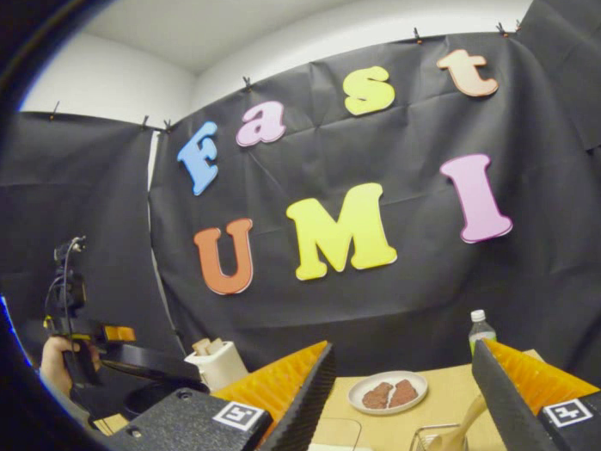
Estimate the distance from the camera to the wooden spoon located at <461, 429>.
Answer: 8.7 inches.
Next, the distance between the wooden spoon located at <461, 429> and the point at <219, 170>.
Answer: 48.8 inches.
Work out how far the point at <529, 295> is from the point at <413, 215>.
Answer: 18.3 inches.
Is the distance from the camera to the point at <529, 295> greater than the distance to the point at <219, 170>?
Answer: Nope.
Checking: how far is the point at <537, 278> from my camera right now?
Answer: 22.5 inches.
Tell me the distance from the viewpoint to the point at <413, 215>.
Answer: 31.2 inches.
